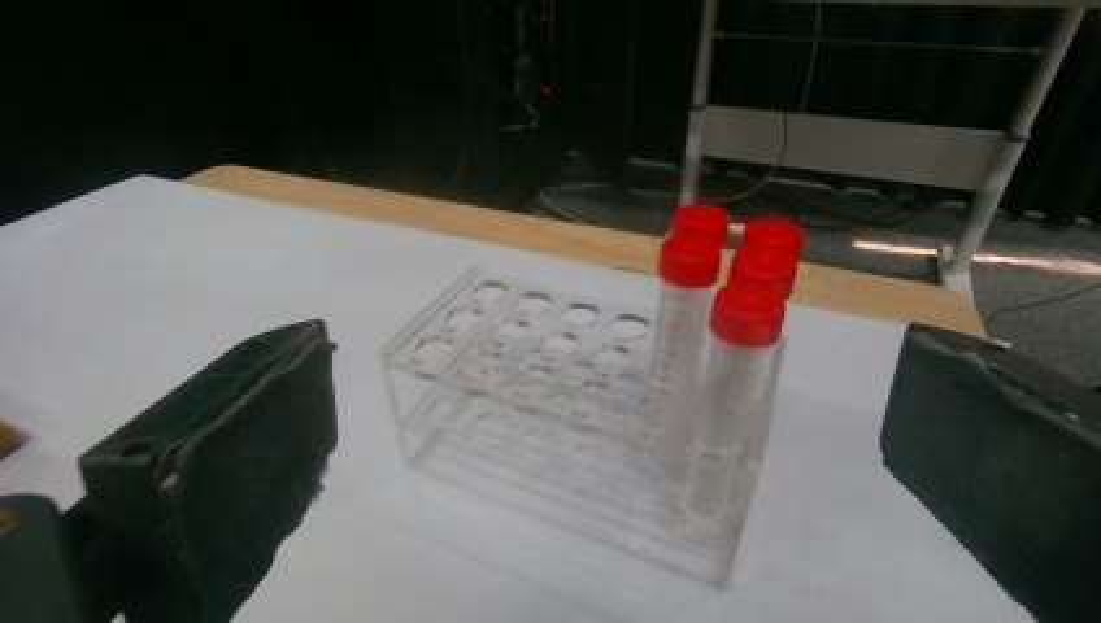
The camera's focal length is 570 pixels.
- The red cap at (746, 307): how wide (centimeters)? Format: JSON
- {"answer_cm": 2.1}
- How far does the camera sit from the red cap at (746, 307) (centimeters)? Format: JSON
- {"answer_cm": 16.3}
